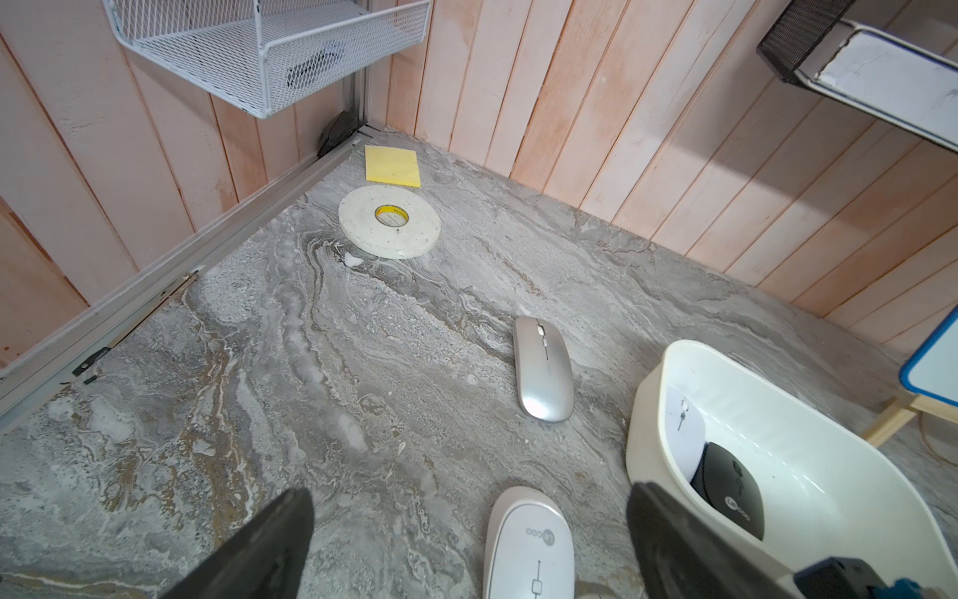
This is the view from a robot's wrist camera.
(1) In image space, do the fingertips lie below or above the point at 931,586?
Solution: In the picture, the fingertips are above the point at 931,586.
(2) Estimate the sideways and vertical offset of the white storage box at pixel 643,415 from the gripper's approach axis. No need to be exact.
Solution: The gripper should go 15 centimeters right and 12 centimeters down.
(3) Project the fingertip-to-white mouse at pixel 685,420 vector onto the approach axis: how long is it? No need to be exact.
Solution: 17 centimeters.
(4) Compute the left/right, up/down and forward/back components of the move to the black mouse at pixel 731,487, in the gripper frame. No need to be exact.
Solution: Using the gripper's own axes, the move from the fingertips to the black mouse at pixel 731,487 is 22 centimeters right, 16 centimeters down and 12 centimeters forward.
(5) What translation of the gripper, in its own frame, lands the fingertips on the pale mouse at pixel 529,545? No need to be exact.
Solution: In the end effector's own frame, reaching the pale mouse at pixel 529,545 takes a move of 4 centimeters right, 14 centimeters down and 7 centimeters forward.
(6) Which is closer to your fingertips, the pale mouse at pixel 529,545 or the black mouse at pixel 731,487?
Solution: Pretty sure it's the pale mouse.
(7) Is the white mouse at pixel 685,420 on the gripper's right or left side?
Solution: Hmm, right.
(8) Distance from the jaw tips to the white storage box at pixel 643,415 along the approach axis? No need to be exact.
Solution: 16 centimeters forward.
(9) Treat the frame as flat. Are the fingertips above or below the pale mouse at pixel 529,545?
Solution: In the frame, the fingertips are above the pale mouse at pixel 529,545.
